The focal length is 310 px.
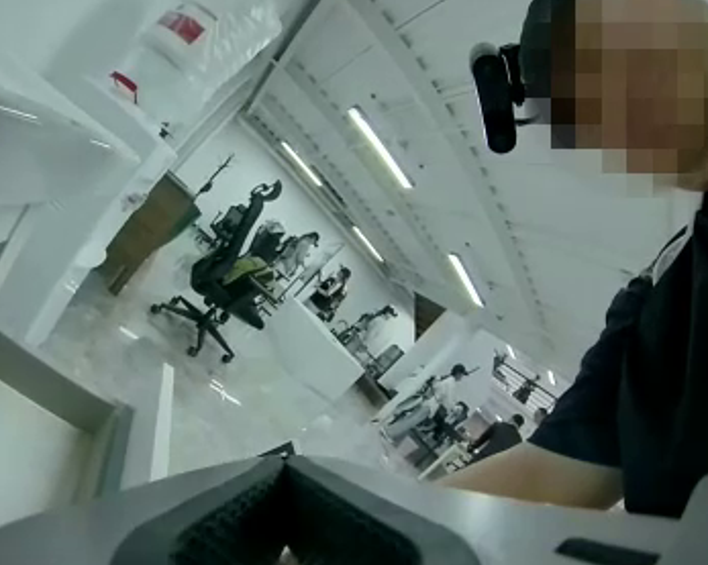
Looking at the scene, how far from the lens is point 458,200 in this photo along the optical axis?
405.1 centimetres

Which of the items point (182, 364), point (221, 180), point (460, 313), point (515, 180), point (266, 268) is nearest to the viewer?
point (182, 364)

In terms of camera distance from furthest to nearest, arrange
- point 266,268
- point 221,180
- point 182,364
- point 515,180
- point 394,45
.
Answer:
point 221,180 → point 515,180 → point 394,45 → point 266,268 → point 182,364

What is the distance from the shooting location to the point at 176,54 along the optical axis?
601mm

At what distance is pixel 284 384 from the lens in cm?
284.4

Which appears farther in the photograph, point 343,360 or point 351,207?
point 351,207

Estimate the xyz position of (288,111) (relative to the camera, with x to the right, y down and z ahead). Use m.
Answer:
(-0.980, -2.879, 4.776)

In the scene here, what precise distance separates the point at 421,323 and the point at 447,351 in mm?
728

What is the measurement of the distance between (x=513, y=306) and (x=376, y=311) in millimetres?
2308

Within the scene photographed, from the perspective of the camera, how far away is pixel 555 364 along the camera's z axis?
15.596ft

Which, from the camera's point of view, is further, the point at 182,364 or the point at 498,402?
the point at 498,402

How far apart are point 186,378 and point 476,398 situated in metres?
5.121

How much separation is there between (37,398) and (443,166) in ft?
13.264

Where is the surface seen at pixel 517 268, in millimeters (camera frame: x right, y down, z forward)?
(2133, -204, 3987)

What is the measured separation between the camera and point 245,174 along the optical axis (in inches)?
192.39

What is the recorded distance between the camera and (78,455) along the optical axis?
22.5 centimetres

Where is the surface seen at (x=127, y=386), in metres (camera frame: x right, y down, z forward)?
(-0.937, 0.436, 1.027)

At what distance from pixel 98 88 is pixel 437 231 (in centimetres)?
511.6

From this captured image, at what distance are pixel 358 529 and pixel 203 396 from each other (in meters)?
1.735

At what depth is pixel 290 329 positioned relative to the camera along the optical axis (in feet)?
12.420

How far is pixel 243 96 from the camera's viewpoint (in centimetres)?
444.9

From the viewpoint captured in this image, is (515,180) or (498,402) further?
(498,402)

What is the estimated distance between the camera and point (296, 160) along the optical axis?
503.4 centimetres
